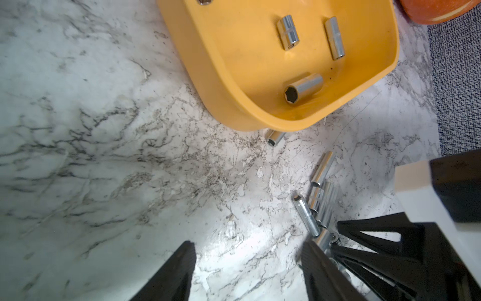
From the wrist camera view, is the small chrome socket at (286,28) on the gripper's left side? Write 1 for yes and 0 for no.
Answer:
0
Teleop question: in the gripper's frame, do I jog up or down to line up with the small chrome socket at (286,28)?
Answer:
up
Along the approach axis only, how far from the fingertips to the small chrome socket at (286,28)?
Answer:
around 14.3 cm
